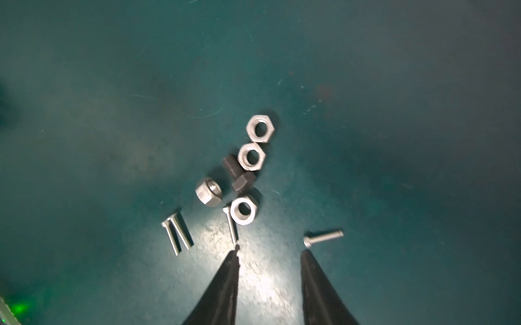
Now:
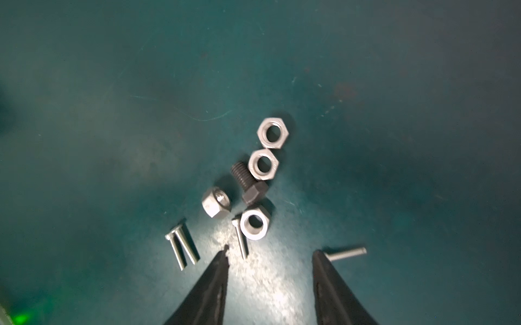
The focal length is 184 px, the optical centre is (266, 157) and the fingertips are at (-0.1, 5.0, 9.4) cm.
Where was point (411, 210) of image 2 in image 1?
[381, 197]
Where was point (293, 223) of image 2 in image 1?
[278, 210]
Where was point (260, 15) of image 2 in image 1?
[250, 23]
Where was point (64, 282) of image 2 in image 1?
[63, 270]
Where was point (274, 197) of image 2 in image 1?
[261, 187]
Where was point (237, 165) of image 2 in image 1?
[228, 158]
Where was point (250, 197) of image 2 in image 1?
[239, 185]
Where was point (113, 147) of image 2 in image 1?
[113, 142]
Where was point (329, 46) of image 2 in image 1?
[310, 52]
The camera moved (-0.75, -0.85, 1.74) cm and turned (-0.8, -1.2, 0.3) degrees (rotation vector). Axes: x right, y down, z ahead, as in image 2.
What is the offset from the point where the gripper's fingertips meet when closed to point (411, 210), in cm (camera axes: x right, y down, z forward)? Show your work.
Same point in image 1: (381, 197)
Lens distortion: small
Without the rotation = (381, 197) rotated by (0.8, 1.2, -0.3) degrees = (386, 194)
Disparity in x = 386 − 411 = -25 px
Pixels from centre = 386 − 266 = 120 px
Depth = (focal length × move right − pixels from centre × move ahead) / disparity = (184 × (-0.75) − 120 × 1.74) / (-25) = (-138 − 208.8) / (-25) = -346.8 / (-25) = 13.9 cm
Right of the camera ≈ 11.0 cm
Down from the camera ≈ 3.8 cm
From the fingertips = (right, down, depth) − fingertips = (11.0, 3.8, 13.9) − (-0.1, 5.0, 9.4) = (11.1, -1.2, 4.5) cm
Is that point where the fingertips would close? no
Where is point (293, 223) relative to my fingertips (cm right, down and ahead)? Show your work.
Same point in image 1: (278, 210)
Lens distortion: small
Without the rotation = (278, 210) rotated by (0.8, 1.2, -0.3) degrees = (282, 207)
Disparity in y = 207 − 223 = -16 px
Pixels from centre = 207 − 157 = 50 px
Depth = (focal length × move down − pixels from centre × move ahead) / disparity = (184 × (-0.85) − 50 × 1.74) / (-16) = (-156.4 − 87) / (-16) = -243.4 / (-16) = 15.2 cm
Right of the camera ≈ 2.2 cm
Down from the camera ≈ 5.1 cm
From the fingertips = (right, down, depth) − fingertips = (2.2, 5.1, 15.2) − (-0.1, 5.0, 9.4) = (2.3, 0.1, 5.8) cm
Is that point where the fingertips would close? no
